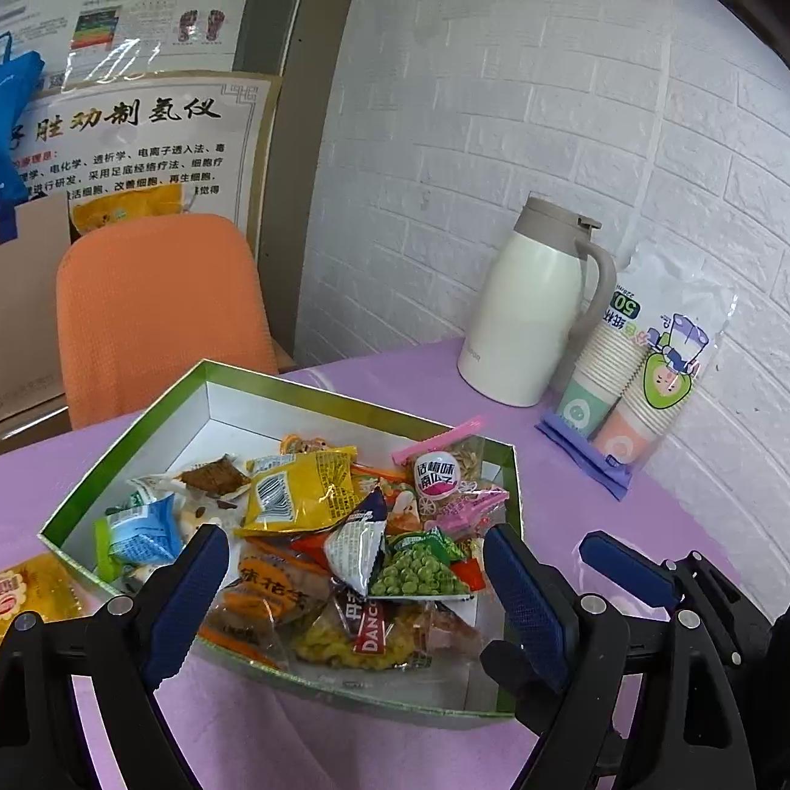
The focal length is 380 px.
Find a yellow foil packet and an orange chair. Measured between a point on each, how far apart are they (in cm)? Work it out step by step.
Yellow foil packet: pixel (303, 493), depth ≈ 23.0 cm
Orange chair: pixel (154, 316), depth ≈ 51.2 cm
Gap in the image plane ≈ 35.8 cm
Depth gap = 51.2 − 23.0 = 28.2 cm
Straight-line distance = √(gap in the image plane² + depth gap²) = √(35.8² + 28.2²) = 45.6 cm
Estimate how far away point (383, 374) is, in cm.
45.6
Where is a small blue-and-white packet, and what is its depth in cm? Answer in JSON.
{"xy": [136, 535], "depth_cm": 17.3}
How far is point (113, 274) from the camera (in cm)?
45.0
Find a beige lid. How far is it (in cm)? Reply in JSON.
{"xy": [555, 225], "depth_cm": 32.1}
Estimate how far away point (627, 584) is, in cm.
13.1
